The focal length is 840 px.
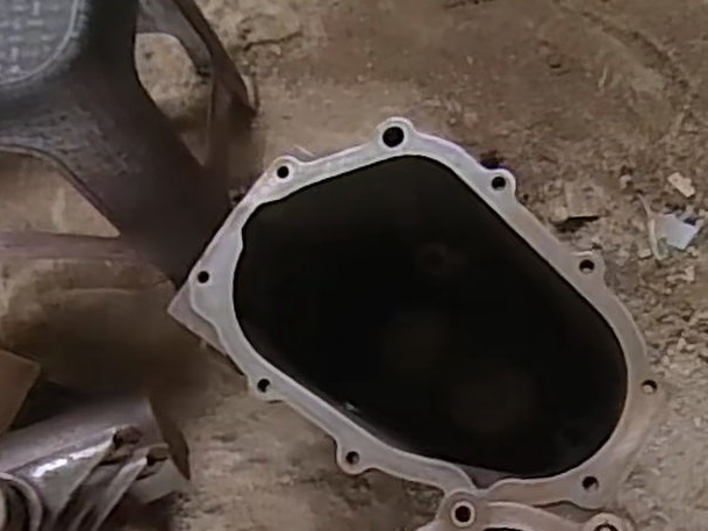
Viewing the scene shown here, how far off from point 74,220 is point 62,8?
310 mm

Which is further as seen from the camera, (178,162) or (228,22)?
(228,22)

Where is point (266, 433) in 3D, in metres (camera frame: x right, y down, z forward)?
(-0.071, 0.140, 0.701)

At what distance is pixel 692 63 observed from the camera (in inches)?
30.07

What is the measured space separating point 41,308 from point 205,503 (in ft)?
0.736

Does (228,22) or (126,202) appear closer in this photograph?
(126,202)

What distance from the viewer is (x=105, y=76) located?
1.737ft

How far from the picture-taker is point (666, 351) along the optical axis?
676 millimetres

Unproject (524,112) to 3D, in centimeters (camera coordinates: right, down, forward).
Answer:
(15.6, -13.8, 76.1)

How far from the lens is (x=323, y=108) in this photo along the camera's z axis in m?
0.791

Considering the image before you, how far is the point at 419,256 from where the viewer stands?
59.2 cm

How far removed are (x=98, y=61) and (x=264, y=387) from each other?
217mm

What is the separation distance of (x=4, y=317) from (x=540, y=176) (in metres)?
0.484

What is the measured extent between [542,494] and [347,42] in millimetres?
505

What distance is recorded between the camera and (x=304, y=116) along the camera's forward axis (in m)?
0.793

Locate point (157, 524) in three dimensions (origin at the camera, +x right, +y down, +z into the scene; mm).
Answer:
(-158, 211, 690)

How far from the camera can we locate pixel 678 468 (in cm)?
64.4

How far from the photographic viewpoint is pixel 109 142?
1.833ft

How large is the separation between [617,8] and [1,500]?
0.657 meters

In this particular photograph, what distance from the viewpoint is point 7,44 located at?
506 mm
